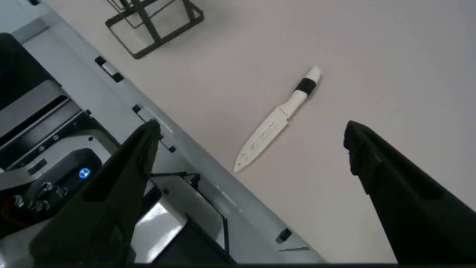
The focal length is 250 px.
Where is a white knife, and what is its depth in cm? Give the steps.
Pixel: (279, 122)
Edge pixels: (233, 169), (321, 72)
Apparent size = sqrt((321 - 233)**2 + (169 - 72)**2) = 131 px
True size ~ 16.9 cm
Distance = focal length * true size / apparent size = 250 * 16.9 / 131 = 32.3 cm
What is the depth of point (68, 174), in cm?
37.4
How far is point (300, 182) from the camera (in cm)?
28.0
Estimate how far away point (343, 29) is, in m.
0.350
